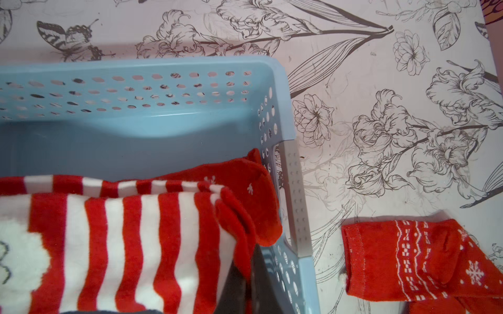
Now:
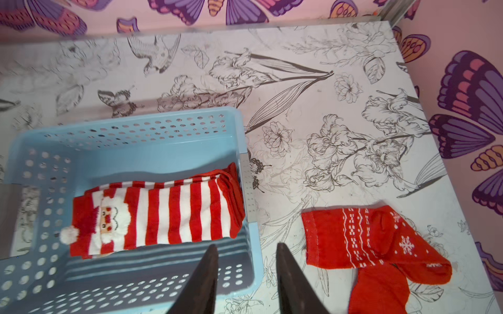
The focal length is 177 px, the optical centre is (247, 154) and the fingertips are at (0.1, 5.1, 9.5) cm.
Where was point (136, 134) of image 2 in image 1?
[100, 97]
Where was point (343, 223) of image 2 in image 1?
[396, 241]
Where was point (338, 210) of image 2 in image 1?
[390, 224]
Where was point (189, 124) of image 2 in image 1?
[191, 84]
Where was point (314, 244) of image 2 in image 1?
[359, 270]
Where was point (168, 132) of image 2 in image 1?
[155, 97]
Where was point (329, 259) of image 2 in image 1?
[377, 289]
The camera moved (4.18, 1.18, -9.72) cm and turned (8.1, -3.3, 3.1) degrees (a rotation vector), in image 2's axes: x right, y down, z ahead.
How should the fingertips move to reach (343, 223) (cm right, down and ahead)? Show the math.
In image 1: (396, 241)
Lens distortion: small
With the camera's turn undone = (396, 241) rotated by (-8.1, 3.3, -3.1) degrees = (434, 271)
Parallax in x = 434 - 343 = 91 px
Pixels from centre = 434 - 247 = 187 px
Depth = (focal length · move right - pixels from centre · move ahead) / parallax = (177 · 4.18 - 187 · (-9.72)) / 91 = (739.86 - (-1817.64)) / 91 = 2557.5 / 91 = 28.1 cm
Right of the camera ≈ 15.3 cm
Down from the camera ≈ 10.3 cm
From the fingertips = (right, down, depth) - fingertips = (15.3, 10.3, 28.1) - (0.1, 5.1, 9.5) = (15.2, 5.2, 18.6) cm
Between the fingers? no
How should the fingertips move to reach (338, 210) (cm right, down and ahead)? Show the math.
In image 1: (390, 224)
Lens distortion: small
With the camera's turn undone = (390, 224) rotated by (-8.1, 3.3, -3.1) degrees = (423, 250)
Parallax in x = 423 - 338 = 85 px
Pixels from centre = 423 - 247 = 176 px
Depth = (focal length · move right - pixels from centre · move ahead) / parallax = (177 · 4.18 - 176 · (-9.72)) / 85 = (739.86 - (-1710.72)) / 85 = 2450.58 / 85 = 28.8 cm
Right of the camera ≈ 14.9 cm
Down from the camera ≈ 8.6 cm
From the fingertips = (right, down, depth) - fingertips = (14.9, 8.6, 28.8) - (0.1, 5.1, 9.5) = (14.8, 3.5, 19.3) cm
Between the fingers? no
